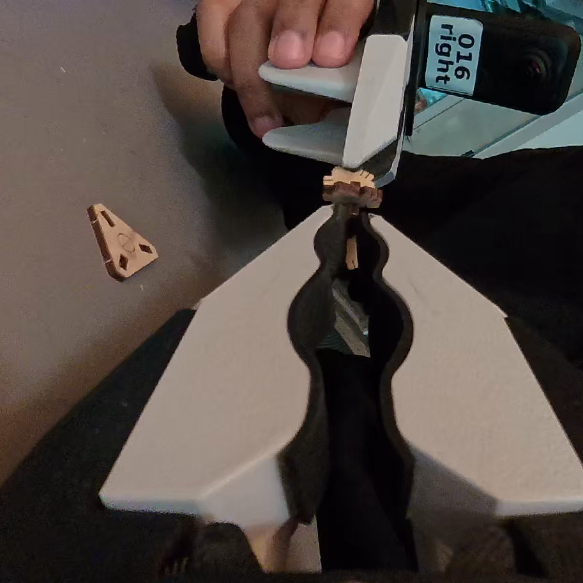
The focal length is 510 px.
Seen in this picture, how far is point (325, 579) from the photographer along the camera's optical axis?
55 millimetres

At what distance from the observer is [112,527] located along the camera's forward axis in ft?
0.218

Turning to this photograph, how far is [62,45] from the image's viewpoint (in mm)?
229

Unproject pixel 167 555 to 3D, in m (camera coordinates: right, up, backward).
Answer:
(-0.013, -0.030, -0.063)

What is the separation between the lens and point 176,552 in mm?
64

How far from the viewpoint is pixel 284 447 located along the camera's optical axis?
7.2cm

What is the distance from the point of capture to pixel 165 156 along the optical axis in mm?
263

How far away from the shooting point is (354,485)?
0.737ft

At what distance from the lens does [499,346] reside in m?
0.084

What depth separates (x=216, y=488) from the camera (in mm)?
69
